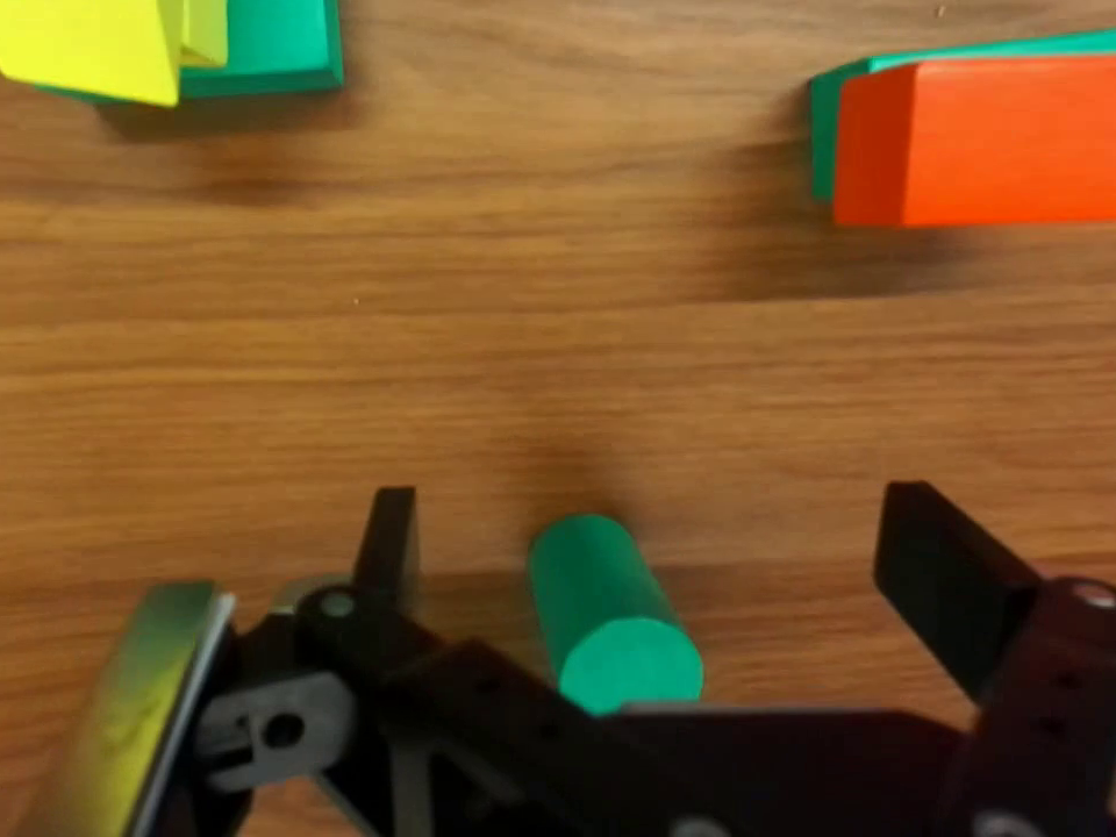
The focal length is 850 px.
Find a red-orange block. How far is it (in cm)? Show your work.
Location: (1056, 140)
Edges: (1034, 56), (1039, 223)
Size in the image = sqrt((1039 - 1034)**2 + (223 - 56)**2) = 167 px
Real size ~ 2.9 cm
Distance from the camera = focal length * real size / size in the image = 850 * 2.9 / 167 = 14.8 cm
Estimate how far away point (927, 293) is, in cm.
21.6
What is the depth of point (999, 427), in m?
0.23
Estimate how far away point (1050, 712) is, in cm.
8.5
